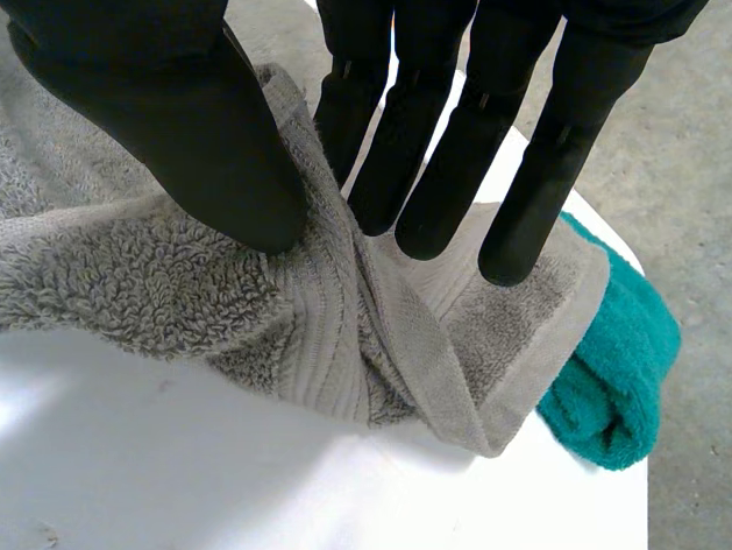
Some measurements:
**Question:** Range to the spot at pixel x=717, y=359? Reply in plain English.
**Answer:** Roughly 25.3 in.

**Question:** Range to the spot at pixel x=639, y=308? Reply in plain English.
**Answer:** Roughly 13.2 in.

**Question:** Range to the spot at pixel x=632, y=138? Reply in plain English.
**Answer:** Roughly 22.7 in.

